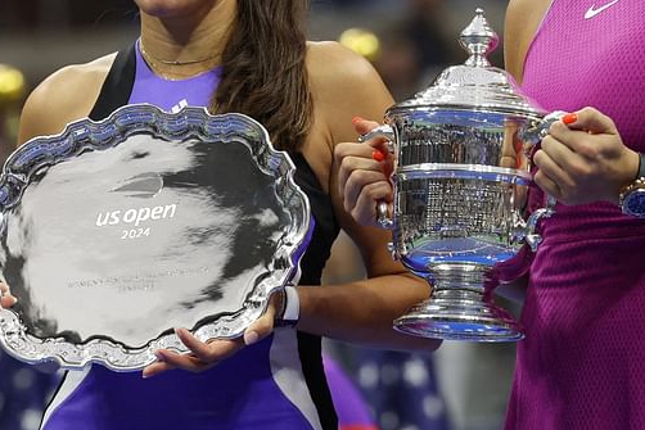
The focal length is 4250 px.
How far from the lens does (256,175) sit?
5597mm

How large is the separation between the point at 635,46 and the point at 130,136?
695 millimetres

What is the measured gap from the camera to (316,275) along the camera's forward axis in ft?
19.2

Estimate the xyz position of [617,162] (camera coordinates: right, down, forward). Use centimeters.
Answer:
(35, -6, 501)

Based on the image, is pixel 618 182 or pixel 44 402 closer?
pixel 618 182

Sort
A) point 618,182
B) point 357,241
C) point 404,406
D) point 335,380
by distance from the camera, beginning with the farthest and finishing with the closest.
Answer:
point 404,406 → point 335,380 → point 357,241 → point 618,182

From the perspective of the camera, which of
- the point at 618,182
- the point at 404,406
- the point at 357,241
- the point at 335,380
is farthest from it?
the point at 404,406

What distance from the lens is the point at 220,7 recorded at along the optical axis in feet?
19.6

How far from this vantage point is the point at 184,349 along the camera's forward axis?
17.5 ft

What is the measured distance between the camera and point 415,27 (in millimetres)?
21204

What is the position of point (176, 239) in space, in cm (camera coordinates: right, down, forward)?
(-19, 3, 555)

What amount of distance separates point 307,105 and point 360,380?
193 inches

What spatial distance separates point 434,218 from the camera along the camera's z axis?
5.36m

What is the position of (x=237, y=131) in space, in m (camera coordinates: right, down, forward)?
(-0.11, -0.11, 5.62)

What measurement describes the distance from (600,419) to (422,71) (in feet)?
49.4

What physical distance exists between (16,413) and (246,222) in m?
4.23

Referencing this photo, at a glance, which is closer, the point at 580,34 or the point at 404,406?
the point at 580,34

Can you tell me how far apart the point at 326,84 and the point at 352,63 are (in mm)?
84

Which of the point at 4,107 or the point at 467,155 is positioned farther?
the point at 4,107

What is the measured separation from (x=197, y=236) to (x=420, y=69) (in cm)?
1500

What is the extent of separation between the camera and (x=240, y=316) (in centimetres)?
539

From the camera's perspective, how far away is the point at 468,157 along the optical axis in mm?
5297

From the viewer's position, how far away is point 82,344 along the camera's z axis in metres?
5.45
